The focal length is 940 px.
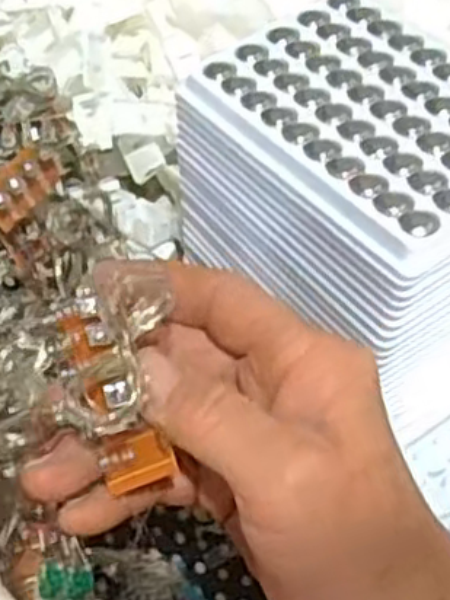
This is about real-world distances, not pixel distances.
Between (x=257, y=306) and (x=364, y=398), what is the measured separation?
4.4cm

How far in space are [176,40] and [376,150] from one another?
18.1 centimetres

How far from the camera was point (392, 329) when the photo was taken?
344mm

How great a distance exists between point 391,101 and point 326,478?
0.172m

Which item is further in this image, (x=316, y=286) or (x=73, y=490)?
(x=316, y=286)

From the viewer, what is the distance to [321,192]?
0.344 m

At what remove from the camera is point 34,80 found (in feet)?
1.594

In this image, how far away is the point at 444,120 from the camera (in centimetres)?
35.7

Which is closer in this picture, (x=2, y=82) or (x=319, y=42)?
(x=319, y=42)

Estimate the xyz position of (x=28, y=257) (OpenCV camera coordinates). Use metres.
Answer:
(-0.092, -0.020, 0.436)

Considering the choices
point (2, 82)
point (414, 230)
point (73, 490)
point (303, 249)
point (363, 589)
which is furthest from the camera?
point (2, 82)

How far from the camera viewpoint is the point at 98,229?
1.500 feet

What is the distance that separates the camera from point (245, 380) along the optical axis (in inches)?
11.25

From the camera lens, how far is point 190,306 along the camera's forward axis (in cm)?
29.3

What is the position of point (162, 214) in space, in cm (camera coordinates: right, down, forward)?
(-3.2, -4.2, 47.8)

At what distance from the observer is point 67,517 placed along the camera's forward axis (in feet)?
0.919

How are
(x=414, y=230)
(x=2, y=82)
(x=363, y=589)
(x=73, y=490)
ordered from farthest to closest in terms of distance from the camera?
(x=2, y=82), (x=414, y=230), (x=73, y=490), (x=363, y=589)

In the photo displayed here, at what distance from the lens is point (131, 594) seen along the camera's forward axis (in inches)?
14.39

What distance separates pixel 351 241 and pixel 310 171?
2.9cm

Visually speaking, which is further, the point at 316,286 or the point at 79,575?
the point at 316,286

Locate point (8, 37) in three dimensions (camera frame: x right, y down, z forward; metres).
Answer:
(-0.118, -0.142, 0.515)

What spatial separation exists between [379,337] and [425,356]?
4.3 centimetres

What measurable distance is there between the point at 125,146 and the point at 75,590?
273mm
